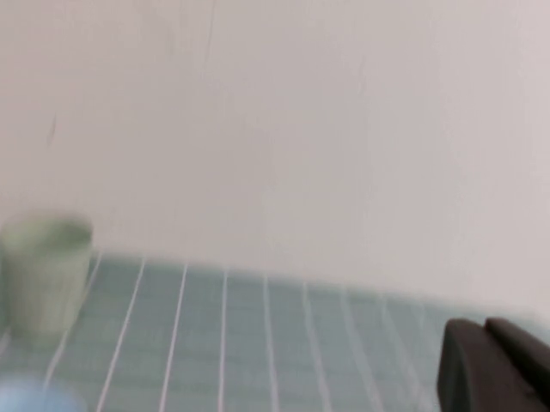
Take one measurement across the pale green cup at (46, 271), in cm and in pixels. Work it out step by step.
Actual span ≈ 12.5 cm
Edge pixels: (46, 214), (46, 347)
Span in pixels = 347 - 214 = 133 px
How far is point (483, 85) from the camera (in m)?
0.593
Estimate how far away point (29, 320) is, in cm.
46.2
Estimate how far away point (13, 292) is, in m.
0.449
